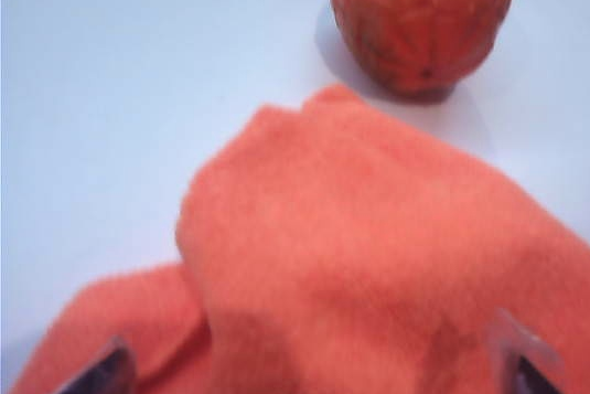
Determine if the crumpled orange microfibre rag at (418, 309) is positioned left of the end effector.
No.

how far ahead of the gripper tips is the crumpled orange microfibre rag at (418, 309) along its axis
About 2.9cm.

